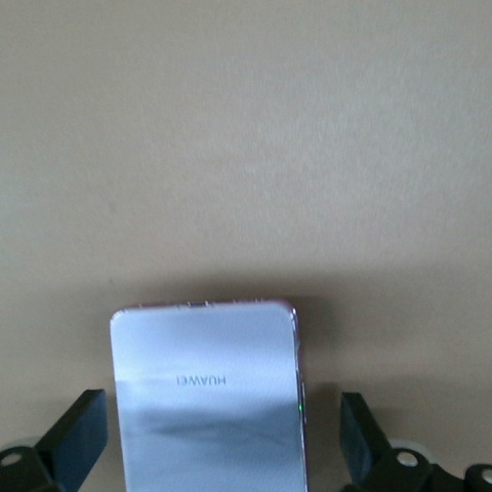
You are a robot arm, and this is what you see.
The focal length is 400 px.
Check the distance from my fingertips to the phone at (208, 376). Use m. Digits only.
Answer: 0.020
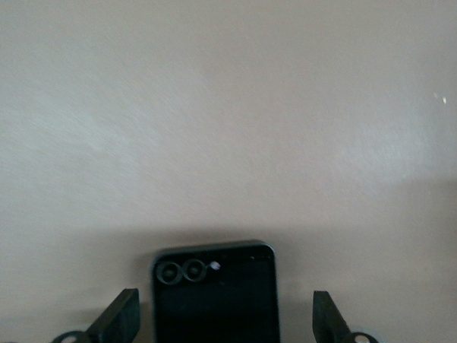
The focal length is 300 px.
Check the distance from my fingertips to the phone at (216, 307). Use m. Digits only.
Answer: 0.015
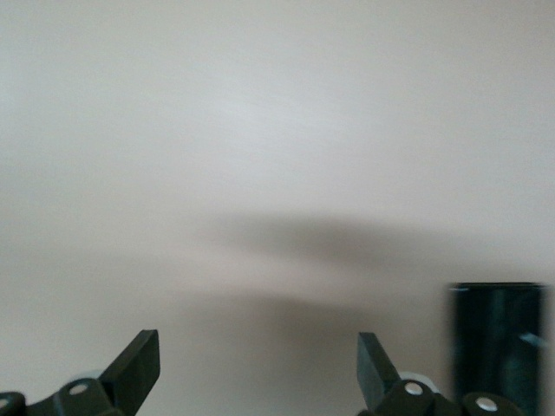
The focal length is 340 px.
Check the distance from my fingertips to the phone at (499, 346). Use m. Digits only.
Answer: 0.219
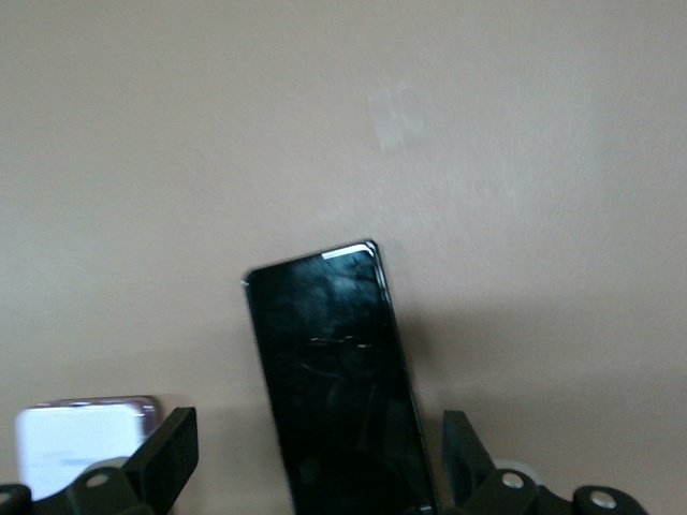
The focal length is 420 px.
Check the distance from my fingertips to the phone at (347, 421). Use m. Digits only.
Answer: 0.040
